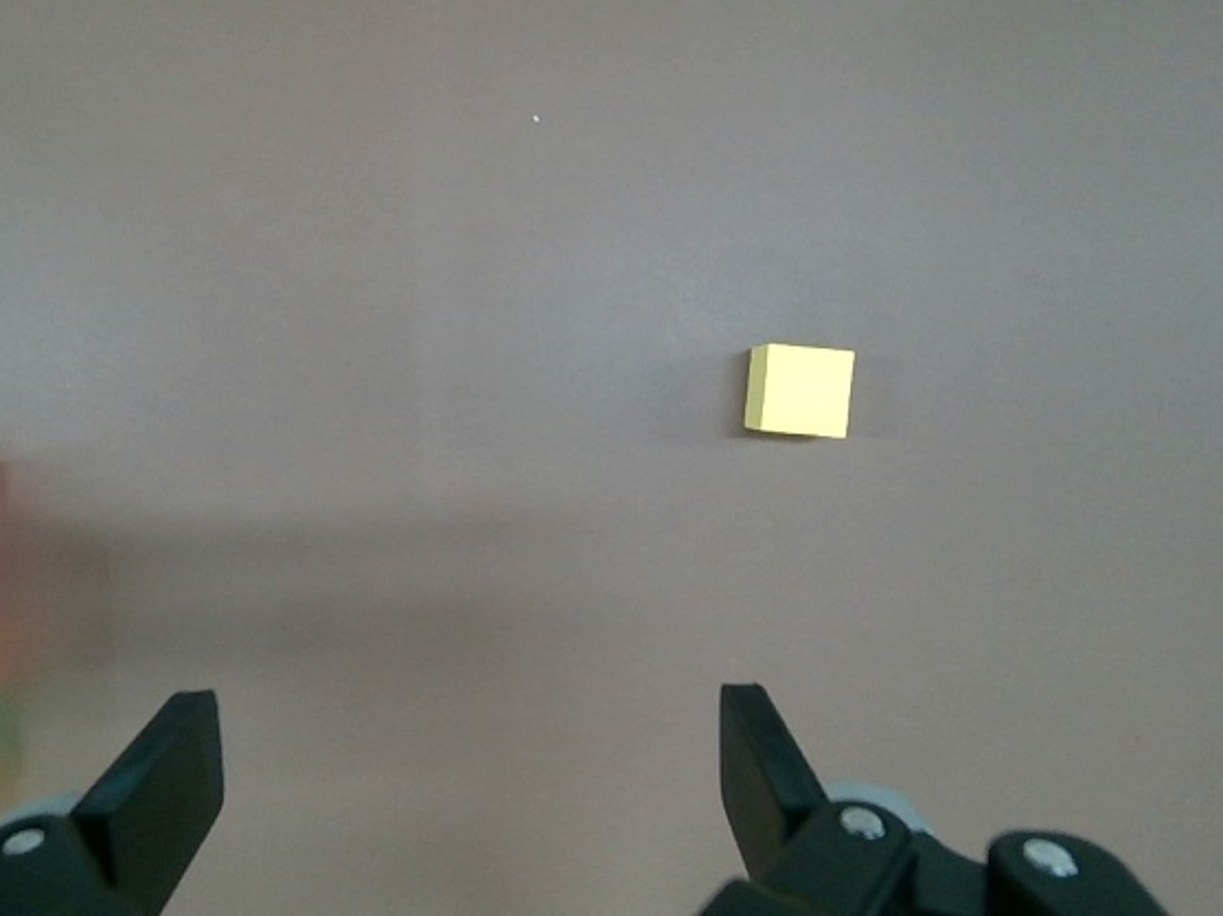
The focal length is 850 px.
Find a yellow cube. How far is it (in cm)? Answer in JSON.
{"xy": [801, 384], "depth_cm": 60.1}
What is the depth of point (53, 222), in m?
0.690
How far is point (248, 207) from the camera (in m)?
0.680
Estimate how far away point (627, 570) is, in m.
0.666
